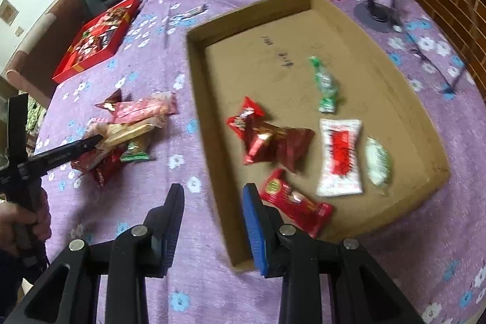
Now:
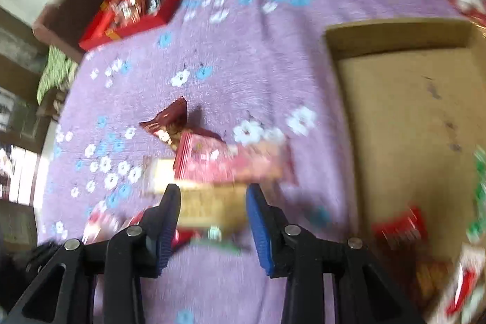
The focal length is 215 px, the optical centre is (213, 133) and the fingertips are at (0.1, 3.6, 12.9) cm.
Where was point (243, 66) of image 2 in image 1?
[154, 66]
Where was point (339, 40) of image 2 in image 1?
[197, 35]
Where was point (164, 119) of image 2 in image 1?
[108, 99]
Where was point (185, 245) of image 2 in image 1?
[121, 168]
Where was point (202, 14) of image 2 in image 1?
[134, 43]
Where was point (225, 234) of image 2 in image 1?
[138, 146]
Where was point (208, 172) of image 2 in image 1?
[129, 116]
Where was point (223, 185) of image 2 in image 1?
[137, 122]
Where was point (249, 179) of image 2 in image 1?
[150, 115]
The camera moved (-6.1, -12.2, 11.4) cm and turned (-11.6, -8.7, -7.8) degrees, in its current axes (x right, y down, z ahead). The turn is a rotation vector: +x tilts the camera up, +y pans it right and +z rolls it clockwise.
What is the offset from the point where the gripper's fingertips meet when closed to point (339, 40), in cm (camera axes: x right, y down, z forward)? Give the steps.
Match in image 1: (197, 35)
Lens distortion: too large to triangulate
Estimated depth ≈ 14.4 cm
Right of the camera ≈ 10.6 cm
Down from the camera ≈ -7.7 cm
Offset = (right, down, depth) - fingertips = (10.6, -7.7, 14.4) - (0.1, 3.6, 12.9) = (10.5, -11.3, 1.5) cm
Between the fingers? no
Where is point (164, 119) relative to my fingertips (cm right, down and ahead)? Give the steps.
Match in image 1: (108, 99)
Lens distortion: too large to triangulate
Estimated depth ≈ 19.8 cm
Right of the camera = (x - centre x) · depth / focal length = (164 - 213) · 19.8 / 215 = -4.5 cm
Down from the camera = (y - centre y) · depth / focal length = (119 - 133) · 19.8 / 215 = -1.3 cm
Offset = (right, down, depth) - fingertips = (-4.5, -1.3, 19.8) - (0.1, 3.6, 12.9) = (-4.6, -4.9, 6.9) cm
Between the fingers? no
